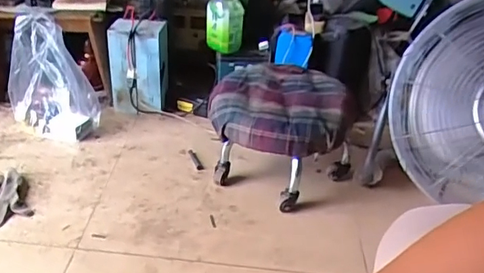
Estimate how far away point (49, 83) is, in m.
1.253
